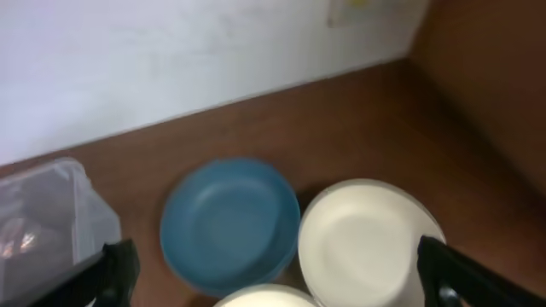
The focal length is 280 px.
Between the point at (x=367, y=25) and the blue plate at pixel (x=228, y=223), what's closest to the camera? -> The blue plate at pixel (x=228, y=223)
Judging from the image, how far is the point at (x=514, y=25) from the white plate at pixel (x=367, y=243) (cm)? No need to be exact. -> 42 cm
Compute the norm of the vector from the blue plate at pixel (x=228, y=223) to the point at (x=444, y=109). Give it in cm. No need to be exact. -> 49 cm
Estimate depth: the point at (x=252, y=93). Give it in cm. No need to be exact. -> 60 cm
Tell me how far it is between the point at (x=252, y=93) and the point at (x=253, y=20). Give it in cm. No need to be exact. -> 16 cm
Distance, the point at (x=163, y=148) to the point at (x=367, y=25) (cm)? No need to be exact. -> 48 cm
